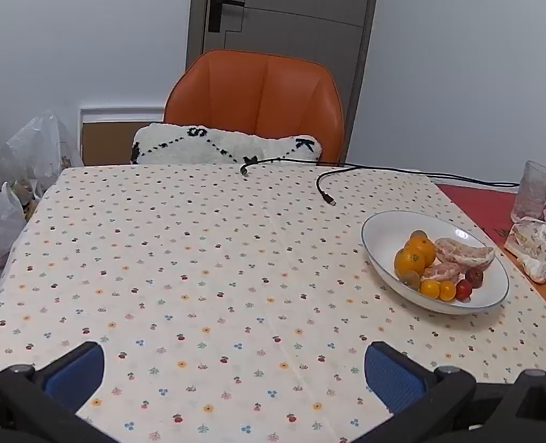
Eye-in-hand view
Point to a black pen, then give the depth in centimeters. not in this picture
So how far away from us is the surface at [436, 11] in this picture (centimeters)? No need to be exact. Number only. 133
Give a pixel on the orange chair, and its distance along the optical axis in centimeters. [256, 103], 106 cm
